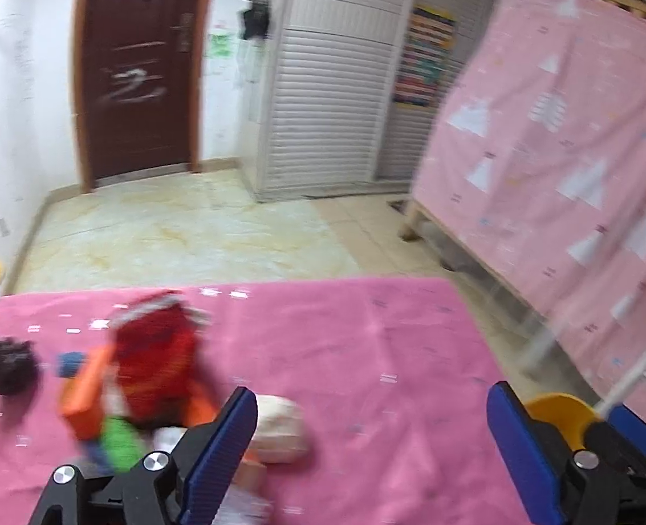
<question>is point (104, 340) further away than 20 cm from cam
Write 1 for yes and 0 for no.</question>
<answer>1</answer>
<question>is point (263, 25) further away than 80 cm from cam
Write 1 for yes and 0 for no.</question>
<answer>1</answer>
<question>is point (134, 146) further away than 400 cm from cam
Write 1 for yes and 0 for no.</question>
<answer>0</answer>
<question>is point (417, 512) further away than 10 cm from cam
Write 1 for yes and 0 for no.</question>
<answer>1</answer>
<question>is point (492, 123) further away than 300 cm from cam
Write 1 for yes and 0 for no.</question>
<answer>0</answer>
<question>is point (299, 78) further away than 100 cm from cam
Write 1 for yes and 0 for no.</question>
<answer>1</answer>
